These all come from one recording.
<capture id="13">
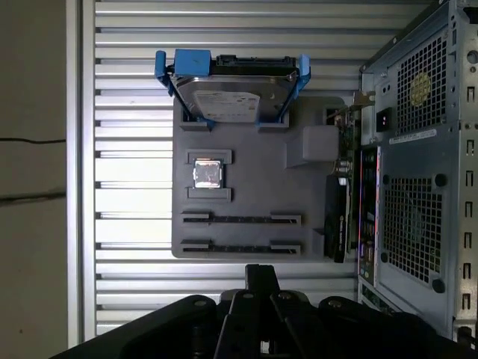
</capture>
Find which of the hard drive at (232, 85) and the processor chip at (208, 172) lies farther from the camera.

the processor chip

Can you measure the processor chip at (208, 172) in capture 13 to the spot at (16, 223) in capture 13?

121.3cm

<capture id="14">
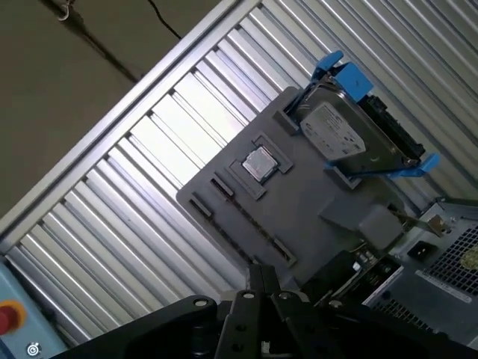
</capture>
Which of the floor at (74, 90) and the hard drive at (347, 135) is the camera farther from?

the floor

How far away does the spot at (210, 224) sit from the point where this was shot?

36.9cm

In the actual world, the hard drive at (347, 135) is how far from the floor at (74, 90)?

106.0cm

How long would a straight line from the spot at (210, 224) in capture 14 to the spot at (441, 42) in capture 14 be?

37.9cm

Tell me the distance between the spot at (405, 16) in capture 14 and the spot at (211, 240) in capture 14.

38.2cm

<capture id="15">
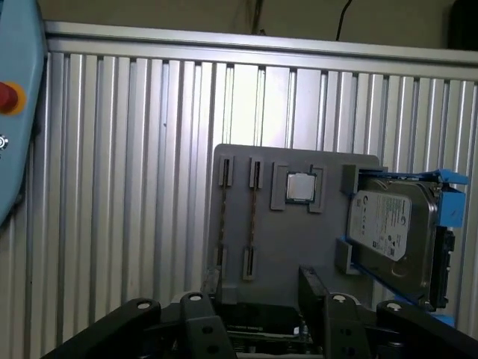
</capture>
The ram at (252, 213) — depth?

36.1cm

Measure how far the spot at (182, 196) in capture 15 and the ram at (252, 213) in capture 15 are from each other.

9.0cm

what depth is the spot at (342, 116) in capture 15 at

37.0cm

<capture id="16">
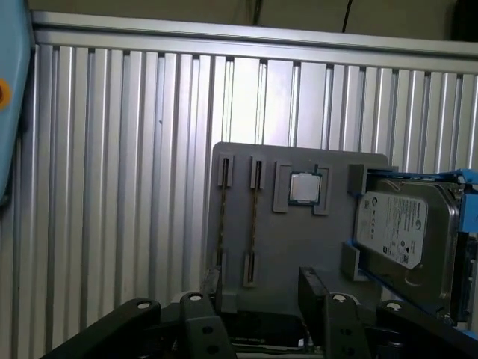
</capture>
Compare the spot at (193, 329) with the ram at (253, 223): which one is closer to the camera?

the spot at (193, 329)

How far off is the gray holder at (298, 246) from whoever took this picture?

34.6cm

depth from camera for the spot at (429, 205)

22.3cm

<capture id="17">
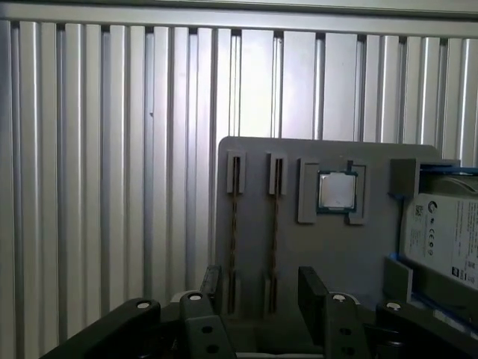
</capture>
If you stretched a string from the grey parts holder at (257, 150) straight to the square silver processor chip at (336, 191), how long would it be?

7.8cm

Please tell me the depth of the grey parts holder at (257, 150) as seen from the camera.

26.8cm

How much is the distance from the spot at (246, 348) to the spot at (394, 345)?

20.8cm

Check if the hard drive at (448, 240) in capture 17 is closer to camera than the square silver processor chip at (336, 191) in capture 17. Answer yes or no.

yes

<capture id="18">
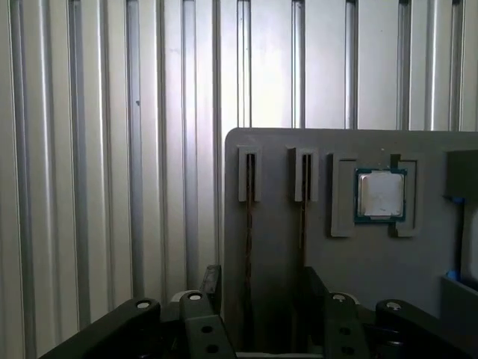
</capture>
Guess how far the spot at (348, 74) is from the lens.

21.4cm

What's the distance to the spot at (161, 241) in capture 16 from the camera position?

35.0cm

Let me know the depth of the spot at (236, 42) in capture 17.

27.1cm

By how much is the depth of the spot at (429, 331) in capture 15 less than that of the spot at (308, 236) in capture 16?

25.6cm

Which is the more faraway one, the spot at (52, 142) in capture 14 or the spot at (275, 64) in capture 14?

the spot at (52, 142) in capture 14

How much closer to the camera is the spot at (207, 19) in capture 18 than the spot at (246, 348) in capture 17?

6.7cm

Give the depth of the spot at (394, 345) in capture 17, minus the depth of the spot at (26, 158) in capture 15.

-26.1cm

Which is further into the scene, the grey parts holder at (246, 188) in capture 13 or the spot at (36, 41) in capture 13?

the spot at (36, 41) in capture 13

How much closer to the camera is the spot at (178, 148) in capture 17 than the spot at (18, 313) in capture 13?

92.3cm

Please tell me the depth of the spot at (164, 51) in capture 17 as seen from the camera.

26.9cm

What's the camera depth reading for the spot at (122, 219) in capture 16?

34.7cm

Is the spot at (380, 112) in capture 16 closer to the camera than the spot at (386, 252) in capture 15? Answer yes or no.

no

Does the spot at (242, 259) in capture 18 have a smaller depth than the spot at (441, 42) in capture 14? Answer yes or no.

yes

